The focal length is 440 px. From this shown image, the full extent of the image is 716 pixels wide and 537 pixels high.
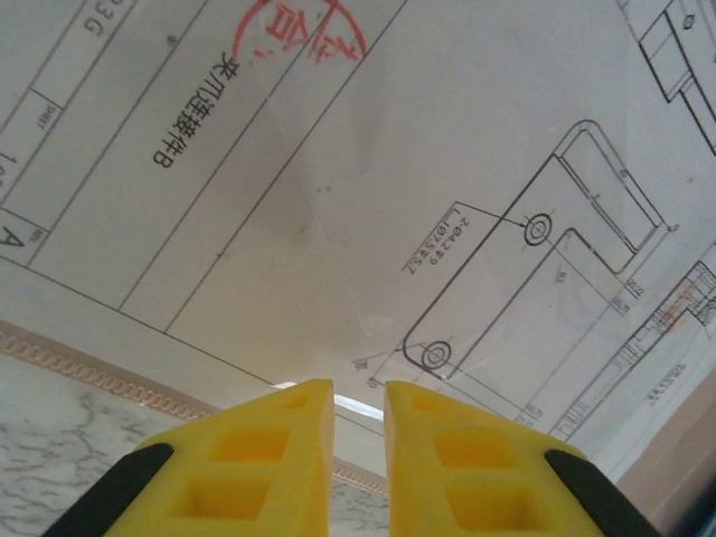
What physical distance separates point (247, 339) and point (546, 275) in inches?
3.09

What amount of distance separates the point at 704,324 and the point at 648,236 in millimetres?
50

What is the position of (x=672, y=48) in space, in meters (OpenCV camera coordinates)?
(0.076, -0.052, 0.104)

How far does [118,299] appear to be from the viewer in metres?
0.084

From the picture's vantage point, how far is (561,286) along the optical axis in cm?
11.9

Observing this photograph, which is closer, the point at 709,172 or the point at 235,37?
the point at 235,37

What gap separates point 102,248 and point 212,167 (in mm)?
25

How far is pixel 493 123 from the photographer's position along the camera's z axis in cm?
9.6

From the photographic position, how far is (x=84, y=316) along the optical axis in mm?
83

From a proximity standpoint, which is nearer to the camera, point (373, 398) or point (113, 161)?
point (113, 161)

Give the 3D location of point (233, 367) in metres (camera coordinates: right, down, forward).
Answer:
(-0.027, 0.022, 0.097)

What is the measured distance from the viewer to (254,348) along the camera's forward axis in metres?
0.097

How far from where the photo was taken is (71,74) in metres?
0.070

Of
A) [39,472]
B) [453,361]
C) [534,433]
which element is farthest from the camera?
[453,361]

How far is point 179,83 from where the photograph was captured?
75mm

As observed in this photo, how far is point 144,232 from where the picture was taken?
0.081 m

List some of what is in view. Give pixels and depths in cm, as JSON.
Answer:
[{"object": "printed drawing", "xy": [370, 201], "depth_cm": 9.4}]

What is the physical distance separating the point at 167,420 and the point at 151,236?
0.042 meters
